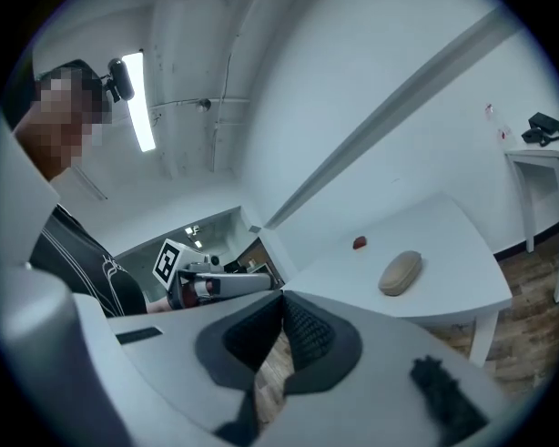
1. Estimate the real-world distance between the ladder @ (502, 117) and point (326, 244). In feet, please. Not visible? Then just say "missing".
missing
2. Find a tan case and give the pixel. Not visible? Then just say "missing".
(401, 272)
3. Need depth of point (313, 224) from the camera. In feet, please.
5.3
